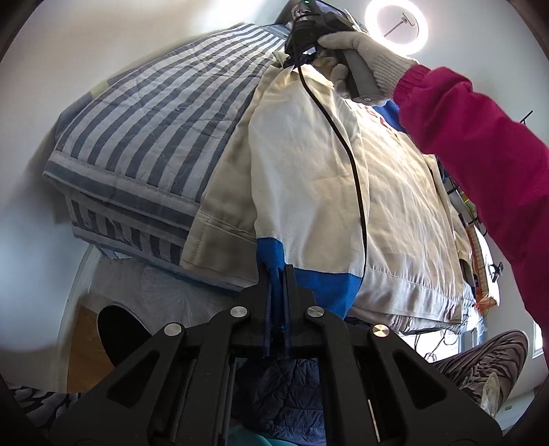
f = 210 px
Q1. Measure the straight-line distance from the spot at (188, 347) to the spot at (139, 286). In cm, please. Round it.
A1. 42

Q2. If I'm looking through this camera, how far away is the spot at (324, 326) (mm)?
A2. 70

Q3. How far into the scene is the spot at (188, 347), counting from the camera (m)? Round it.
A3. 0.06

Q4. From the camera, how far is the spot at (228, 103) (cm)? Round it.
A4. 24

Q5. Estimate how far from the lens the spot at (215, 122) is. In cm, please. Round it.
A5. 22

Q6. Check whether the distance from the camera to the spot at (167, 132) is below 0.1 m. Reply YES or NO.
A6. NO

